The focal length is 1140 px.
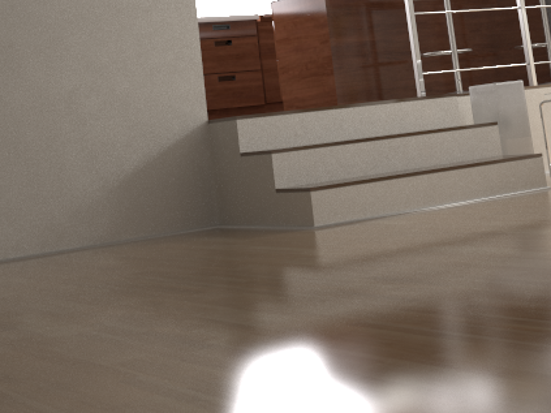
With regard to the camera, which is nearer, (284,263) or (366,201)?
(284,263)

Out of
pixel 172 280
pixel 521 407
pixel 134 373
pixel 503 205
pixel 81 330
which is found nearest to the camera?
pixel 521 407

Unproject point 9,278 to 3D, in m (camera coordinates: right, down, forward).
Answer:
(-0.87, 0.23, 3.91)

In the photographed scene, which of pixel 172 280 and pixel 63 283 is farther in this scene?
pixel 63 283

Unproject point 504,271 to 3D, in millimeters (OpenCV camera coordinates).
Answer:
(526, 142, 2739)

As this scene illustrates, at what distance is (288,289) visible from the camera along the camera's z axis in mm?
2858

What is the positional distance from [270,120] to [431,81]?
2.65m

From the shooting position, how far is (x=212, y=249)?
4078 mm

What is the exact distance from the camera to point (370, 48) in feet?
23.2

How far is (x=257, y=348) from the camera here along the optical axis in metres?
2.16

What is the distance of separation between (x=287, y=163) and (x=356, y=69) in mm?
2485

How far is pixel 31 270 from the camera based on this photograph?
4094mm

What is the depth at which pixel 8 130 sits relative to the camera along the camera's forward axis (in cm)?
457

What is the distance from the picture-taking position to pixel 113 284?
3.39 m

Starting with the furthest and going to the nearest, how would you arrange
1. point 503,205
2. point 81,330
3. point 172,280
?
1. point 503,205
2. point 172,280
3. point 81,330

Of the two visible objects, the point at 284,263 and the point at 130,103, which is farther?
the point at 130,103

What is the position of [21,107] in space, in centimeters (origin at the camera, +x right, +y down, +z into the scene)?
(-101, -39, 459)

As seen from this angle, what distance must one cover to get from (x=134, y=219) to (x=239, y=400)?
3136 mm

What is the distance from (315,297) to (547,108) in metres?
3.72

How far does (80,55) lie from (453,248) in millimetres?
2052

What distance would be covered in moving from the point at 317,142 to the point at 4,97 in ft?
4.42

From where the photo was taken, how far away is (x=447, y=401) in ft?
5.31

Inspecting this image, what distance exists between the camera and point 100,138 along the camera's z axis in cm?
477
